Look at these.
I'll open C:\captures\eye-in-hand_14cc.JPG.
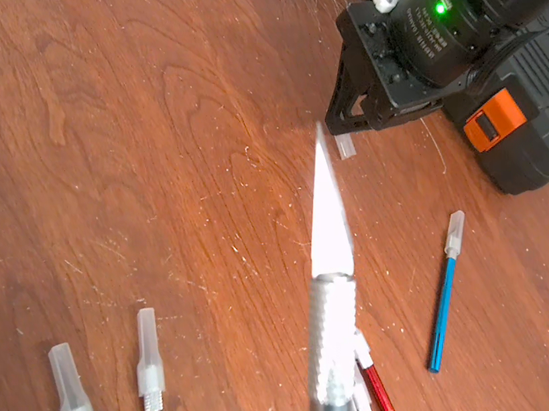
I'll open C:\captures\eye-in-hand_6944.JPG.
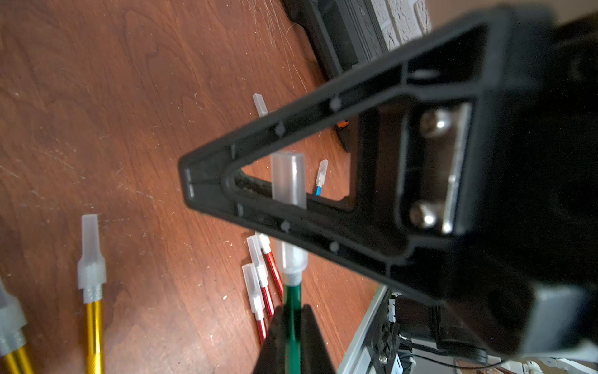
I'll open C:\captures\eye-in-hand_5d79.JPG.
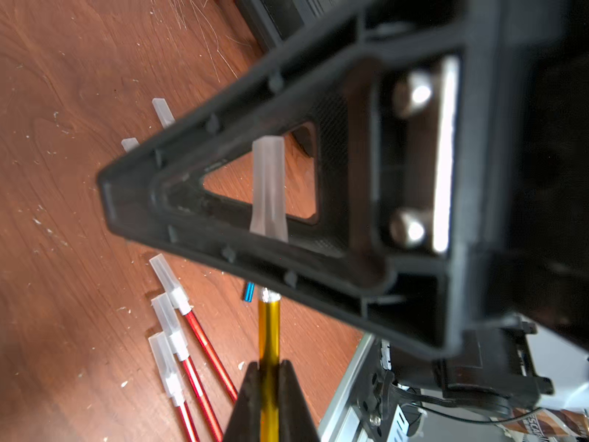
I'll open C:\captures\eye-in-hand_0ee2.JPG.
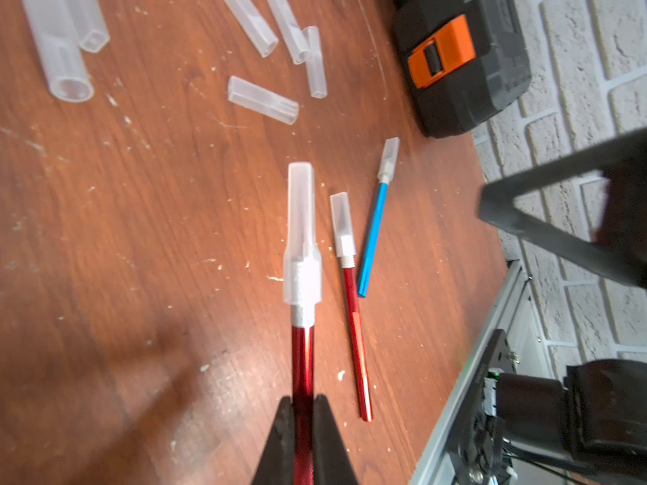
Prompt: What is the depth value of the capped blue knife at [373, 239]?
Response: 213mm.

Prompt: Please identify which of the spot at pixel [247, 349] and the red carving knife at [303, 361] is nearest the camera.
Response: The red carving knife at [303, 361].

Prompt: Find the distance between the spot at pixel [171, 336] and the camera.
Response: 110mm.

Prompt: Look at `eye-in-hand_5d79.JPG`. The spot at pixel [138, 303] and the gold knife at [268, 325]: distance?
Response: 134mm.

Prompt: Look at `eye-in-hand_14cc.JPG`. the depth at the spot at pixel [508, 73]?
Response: 394mm.

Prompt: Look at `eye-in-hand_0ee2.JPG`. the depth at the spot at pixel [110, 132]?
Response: 107mm.

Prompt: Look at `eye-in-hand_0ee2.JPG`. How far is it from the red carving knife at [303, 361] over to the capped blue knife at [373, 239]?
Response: 141mm.

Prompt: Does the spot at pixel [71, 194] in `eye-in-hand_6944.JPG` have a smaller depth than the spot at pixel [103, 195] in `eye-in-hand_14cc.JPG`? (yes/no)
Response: Yes.

